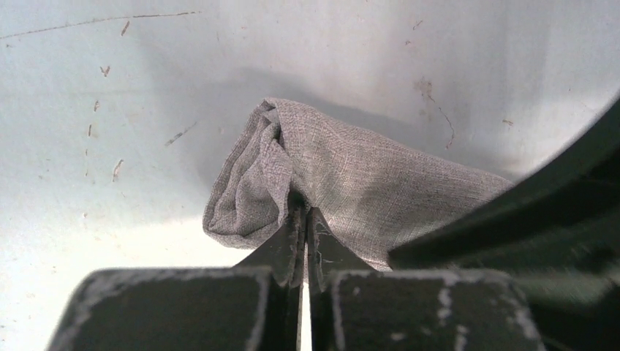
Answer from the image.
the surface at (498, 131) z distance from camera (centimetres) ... 17.5
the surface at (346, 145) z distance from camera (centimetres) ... 13.8
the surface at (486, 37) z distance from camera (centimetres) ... 15.7
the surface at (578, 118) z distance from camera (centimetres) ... 18.2
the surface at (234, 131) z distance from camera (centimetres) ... 14.7
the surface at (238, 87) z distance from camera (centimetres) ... 14.2
